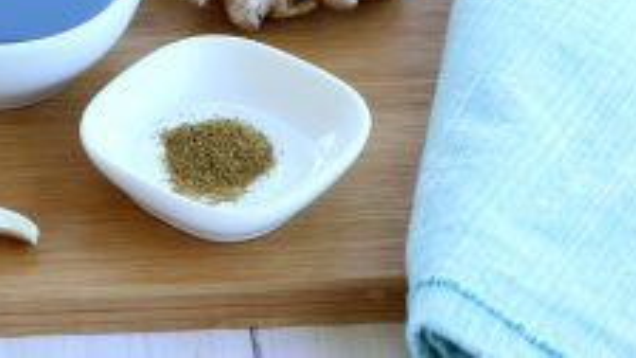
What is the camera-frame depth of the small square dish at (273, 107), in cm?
85.1
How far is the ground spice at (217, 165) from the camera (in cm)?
84.0
